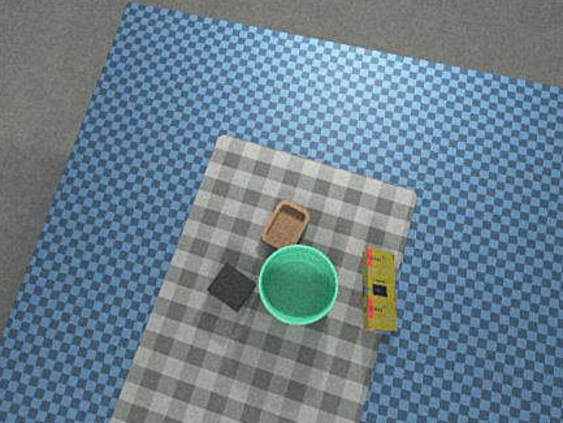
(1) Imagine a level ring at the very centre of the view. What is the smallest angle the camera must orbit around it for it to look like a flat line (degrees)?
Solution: 74
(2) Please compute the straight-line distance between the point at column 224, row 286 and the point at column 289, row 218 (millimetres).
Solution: 152
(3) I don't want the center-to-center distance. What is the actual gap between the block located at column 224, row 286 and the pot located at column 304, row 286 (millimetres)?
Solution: 7
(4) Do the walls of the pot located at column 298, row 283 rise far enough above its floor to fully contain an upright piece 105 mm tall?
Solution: no
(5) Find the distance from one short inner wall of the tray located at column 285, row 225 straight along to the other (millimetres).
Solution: 63
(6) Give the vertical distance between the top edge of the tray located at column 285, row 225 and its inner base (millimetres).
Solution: 9
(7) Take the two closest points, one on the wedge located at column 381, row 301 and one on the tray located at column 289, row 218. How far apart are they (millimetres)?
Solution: 96
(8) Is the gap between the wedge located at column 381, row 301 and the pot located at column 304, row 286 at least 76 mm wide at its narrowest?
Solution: no
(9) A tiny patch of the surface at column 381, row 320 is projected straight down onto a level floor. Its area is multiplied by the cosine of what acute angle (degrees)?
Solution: 42
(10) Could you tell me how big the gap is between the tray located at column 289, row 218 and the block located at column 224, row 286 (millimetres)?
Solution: 62
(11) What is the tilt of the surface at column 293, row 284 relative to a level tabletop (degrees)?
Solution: 0
